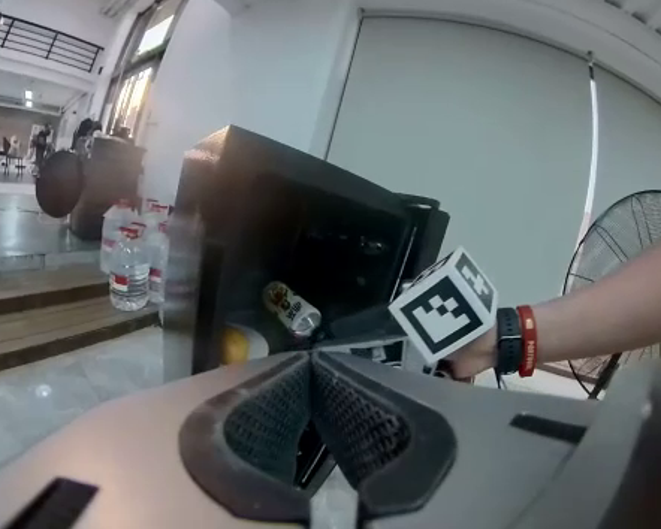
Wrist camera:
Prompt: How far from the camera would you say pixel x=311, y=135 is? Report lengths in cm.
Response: 134 centimetres.

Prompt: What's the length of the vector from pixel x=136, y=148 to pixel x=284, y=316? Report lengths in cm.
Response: 228 centimetres.

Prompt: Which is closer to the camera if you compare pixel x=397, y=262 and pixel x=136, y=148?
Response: Pixel x=397, y=262.

